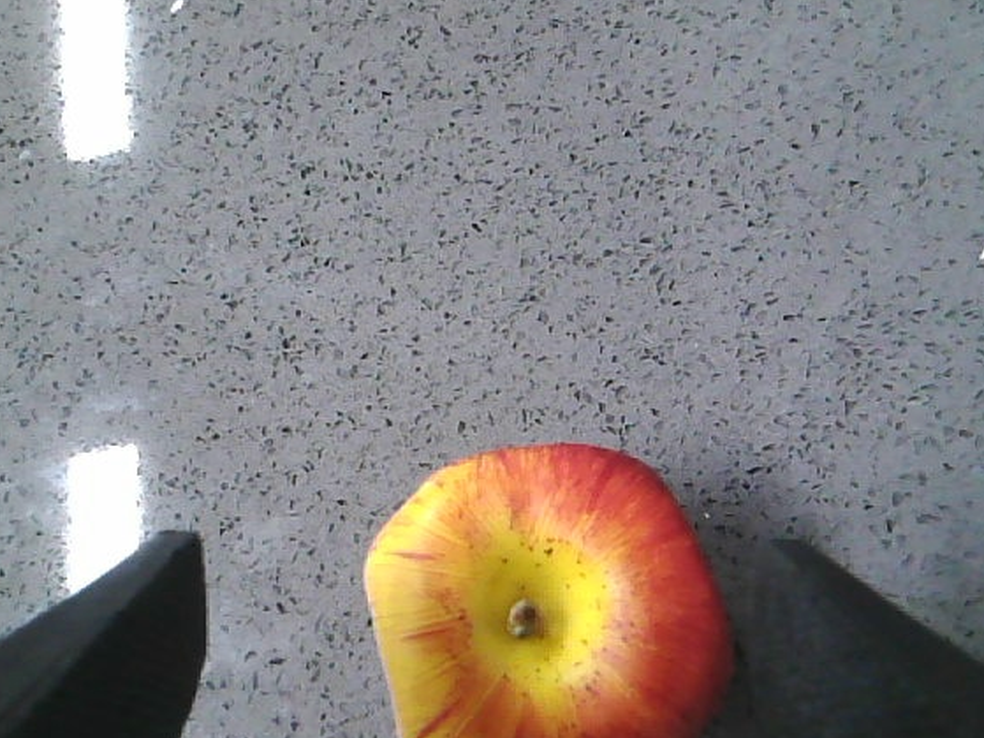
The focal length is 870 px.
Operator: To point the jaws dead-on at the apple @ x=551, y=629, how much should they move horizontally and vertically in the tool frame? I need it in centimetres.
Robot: right by 1.2 cm / down by 2.3 cm
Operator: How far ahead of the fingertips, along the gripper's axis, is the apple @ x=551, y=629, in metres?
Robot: 0.024 m
